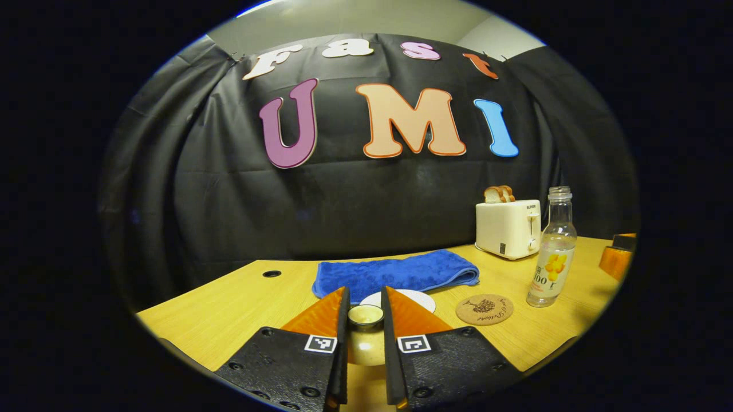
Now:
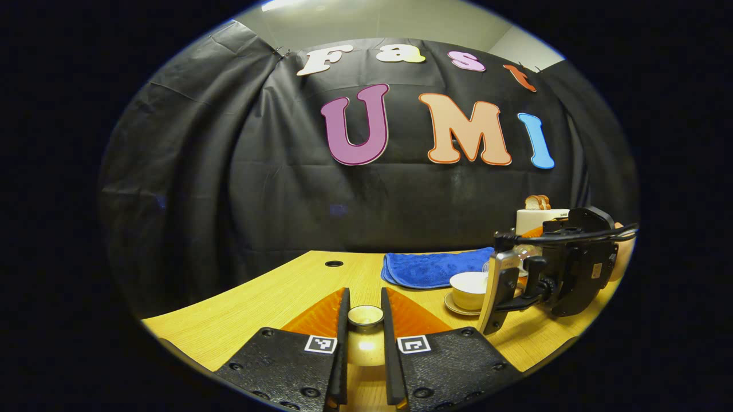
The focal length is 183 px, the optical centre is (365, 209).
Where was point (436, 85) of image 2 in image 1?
[380, 75]
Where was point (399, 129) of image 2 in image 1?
[334, 125]
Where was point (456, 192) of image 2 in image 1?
[401, 189]
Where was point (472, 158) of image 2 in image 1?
[417, 149]
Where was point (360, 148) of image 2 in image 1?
[292, 149]
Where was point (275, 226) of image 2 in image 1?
[219, 236]
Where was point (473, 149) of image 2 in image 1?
[418, 139]
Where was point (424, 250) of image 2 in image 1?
[371, 255]
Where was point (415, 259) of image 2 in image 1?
[350, 268]
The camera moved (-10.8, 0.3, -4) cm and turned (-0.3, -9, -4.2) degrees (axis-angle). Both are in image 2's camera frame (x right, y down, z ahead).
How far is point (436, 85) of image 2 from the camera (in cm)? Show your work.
In image 1: (380, 75)
Lens distortion: too large to triangulate
Depth ≈ 52.9 cm
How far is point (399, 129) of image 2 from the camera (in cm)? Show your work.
In image 1: (334, 125)
Lens distortion: too large to triangulate
Depth ≈ 56.1 cm
